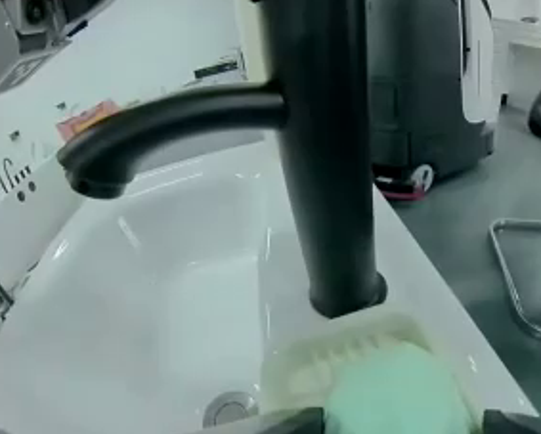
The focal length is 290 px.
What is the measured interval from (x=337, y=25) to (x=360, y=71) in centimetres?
1.8

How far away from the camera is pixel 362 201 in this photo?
125mm

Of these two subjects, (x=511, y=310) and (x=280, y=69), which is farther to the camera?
(x=511, y=310)

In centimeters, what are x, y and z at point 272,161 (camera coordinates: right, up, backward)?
(0.1, 7.3, -40.3)

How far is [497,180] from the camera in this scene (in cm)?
100.9

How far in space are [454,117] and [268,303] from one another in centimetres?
114.3

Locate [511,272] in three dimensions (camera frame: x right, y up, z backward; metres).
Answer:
(0.699, -0.148, -0.636)

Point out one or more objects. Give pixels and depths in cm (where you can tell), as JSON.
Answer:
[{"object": "translucent soap dish", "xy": [356, 339]}, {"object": "black faucet", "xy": [316, 108], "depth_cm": 10.5}]

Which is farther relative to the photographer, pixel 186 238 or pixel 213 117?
pixel 186 238

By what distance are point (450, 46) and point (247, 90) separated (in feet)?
3.66

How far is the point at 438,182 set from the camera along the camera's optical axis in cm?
110.5

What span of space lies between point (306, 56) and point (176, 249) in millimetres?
380

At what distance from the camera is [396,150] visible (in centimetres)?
99.9

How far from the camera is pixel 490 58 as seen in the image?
915mm

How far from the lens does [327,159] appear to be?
114 millimetres

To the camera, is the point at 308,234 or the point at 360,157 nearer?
the point at 360,157

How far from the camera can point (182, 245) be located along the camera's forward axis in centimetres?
43.3

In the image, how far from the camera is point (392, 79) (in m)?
0.90
